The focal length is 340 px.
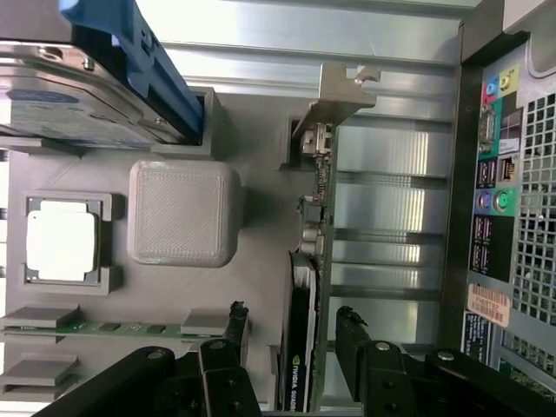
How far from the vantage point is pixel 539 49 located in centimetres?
17.8

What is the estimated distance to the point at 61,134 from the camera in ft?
0.598

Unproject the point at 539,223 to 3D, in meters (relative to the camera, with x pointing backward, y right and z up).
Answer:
(-0.170, 0.131, -0.006)

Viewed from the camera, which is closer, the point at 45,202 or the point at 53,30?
the point at 53,30

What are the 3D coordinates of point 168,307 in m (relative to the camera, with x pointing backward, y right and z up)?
(-0.232, -0.074, -0.064)

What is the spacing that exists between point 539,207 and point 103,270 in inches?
9.87

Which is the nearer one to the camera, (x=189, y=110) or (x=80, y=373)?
(x=189, y=110)

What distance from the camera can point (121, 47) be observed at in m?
0.088

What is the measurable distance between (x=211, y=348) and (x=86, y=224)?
0.511 feet

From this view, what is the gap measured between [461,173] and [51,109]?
0.745 feet

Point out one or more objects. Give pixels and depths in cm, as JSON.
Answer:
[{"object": "CPU", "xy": [61, 244], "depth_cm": 21.3}, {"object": "raised square block", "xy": [182, 213], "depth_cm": 9.0}, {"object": "gpu", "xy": [306, 286], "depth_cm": 15.6}, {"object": "drive", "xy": [61, 112], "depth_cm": 13.5}, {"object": "stick", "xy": [112, 327], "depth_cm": 21.4}]

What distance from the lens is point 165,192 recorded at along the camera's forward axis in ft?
0.294

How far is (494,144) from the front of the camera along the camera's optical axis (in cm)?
20.5

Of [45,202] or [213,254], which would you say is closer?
[213,254]

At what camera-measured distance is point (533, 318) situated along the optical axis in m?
0.168

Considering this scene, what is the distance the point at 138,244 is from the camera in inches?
3.55

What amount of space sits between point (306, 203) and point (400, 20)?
161mm

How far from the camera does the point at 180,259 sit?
0.091m
